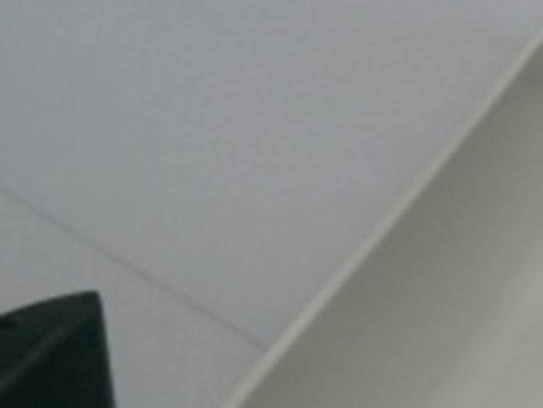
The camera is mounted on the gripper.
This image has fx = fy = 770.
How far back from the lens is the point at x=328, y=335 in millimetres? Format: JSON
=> {"estimate_mm": 168}
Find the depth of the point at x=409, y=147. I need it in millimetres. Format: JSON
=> {"estimate_mm": 308}
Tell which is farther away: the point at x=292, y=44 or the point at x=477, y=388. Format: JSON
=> {"estimate": "point at x=292, y=44"}
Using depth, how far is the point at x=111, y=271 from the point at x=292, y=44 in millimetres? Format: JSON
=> {"estimate_mm": 134}
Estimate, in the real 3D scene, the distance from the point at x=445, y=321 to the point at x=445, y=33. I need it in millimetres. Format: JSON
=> {"estimate_mm": 165}
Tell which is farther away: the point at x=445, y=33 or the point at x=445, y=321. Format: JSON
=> {"estimate": "point at x=445, y=33"}
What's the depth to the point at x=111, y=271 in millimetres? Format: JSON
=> {"estimate_mm": 302}
